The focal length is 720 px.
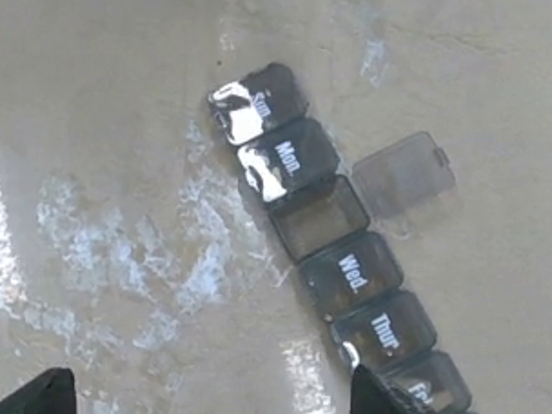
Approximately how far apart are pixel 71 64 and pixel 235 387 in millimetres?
172

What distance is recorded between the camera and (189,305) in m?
0.316

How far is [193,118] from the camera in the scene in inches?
13.43

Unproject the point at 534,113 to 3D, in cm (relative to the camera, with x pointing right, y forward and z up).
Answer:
(12.0, 35.0, 4.2)

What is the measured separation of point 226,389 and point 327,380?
0.045m

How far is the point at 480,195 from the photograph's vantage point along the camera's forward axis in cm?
33.7

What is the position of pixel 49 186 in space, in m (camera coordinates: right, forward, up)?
(-0.105, 0.329, 0.010)

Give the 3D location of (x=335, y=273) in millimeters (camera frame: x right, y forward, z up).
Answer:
(24, 301, -28)

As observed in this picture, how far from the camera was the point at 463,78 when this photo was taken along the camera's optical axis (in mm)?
353

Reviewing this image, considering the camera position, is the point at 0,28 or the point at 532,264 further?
the point at 0,28

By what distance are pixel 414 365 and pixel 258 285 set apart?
0.077 meters

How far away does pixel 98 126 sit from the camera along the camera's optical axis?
1.110 feet

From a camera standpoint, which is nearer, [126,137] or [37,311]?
[37,311]

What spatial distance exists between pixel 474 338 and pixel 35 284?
19.8 centimetres

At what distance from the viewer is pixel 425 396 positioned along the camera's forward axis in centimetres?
28.7

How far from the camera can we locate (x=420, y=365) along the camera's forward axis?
291 millimetres

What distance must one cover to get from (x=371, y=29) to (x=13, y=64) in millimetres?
172

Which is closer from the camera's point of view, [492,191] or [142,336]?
[142,336]

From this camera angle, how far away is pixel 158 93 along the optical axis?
34.4 cm

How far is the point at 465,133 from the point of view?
345 millimetres

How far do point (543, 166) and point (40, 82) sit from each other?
23.9cm
